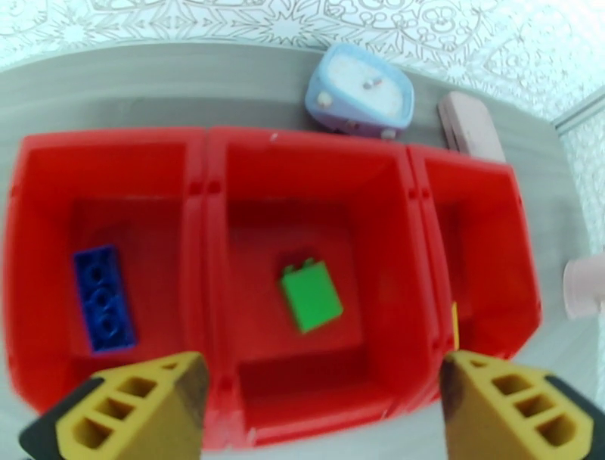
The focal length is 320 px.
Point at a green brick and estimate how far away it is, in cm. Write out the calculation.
Position in the image: (311, 294)
Edge pixels: (299, 267), (323, 324)
Size in the image = √((323 - 299)² + (324 - 267)²) = 62 px
Real size ≈ 4.1 cm
Distance from the camera = focal length · real size / size in the image = 320 · 4.1 / 62 = 21.2 cm
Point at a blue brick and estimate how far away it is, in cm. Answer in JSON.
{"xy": [104, 299], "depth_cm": 15.5}
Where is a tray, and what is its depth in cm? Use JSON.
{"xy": [219, 151], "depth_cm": 14.6}
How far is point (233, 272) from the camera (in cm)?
20.6
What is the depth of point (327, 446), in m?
0.192
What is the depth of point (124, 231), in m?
0.187
